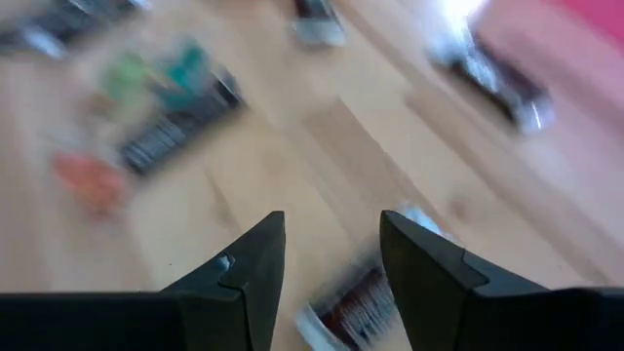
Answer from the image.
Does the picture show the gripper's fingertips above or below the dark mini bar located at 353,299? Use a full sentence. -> The gripper's fingertips appear above the dark mini bar located at 353,299 in the picture.
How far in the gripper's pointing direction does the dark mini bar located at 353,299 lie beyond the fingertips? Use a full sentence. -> The forward distance from the fingertips along the gripper's axis to the dark mini bar located at 353,299 is 1.7 cm.
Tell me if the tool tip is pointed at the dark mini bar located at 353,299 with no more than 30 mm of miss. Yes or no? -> No
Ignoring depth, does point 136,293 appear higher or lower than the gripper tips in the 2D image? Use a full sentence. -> Point 136,293 is lower in the 2D image.
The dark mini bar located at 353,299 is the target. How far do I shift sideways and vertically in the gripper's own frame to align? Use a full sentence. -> To center the dark mini bar located at 353,299 on the tool axis, the gripper moves 0.9 cm to the right and 4.8 cm down.
